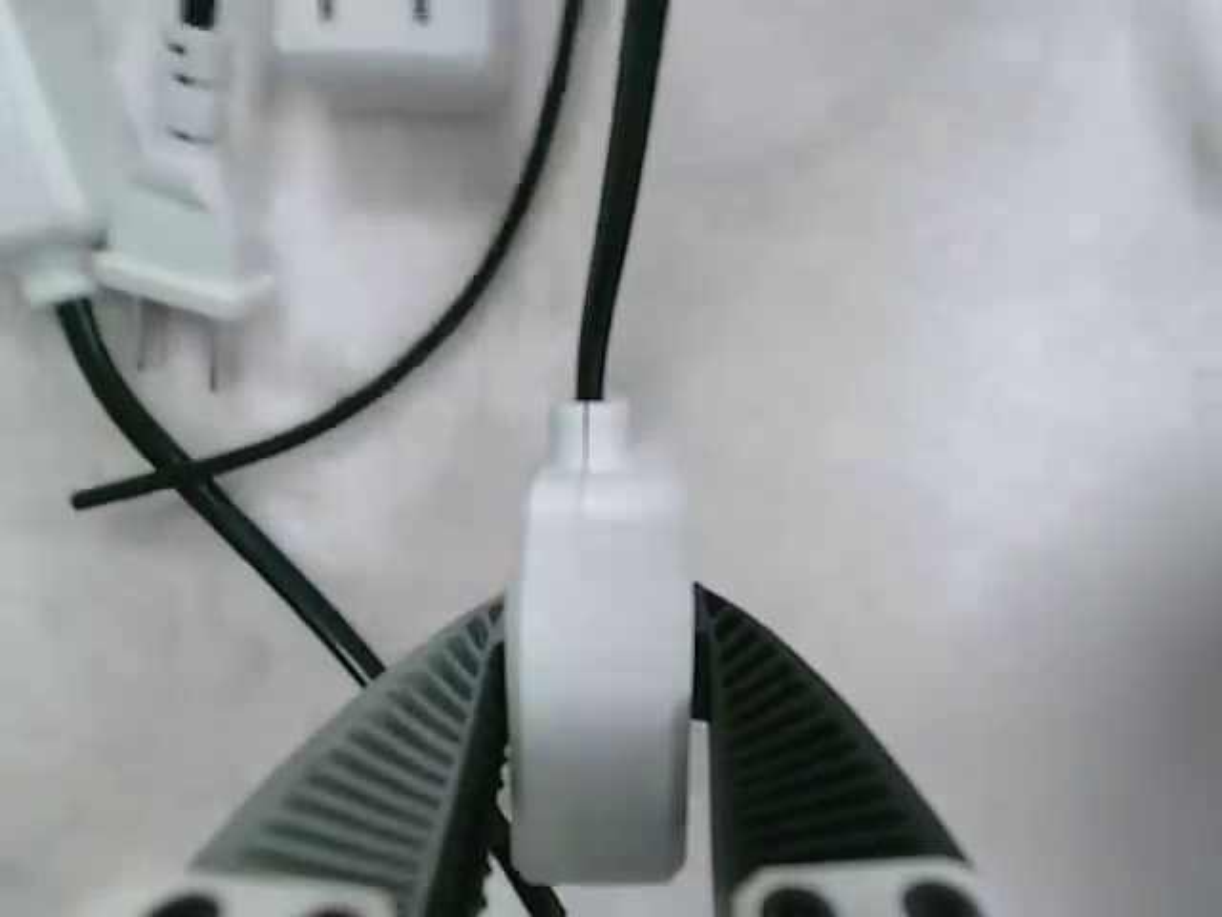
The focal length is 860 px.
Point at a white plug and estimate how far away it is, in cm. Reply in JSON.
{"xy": [396, 56], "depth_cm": 11.1}
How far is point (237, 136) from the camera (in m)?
0.135
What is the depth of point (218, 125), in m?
0.126
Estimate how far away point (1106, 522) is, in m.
0.143
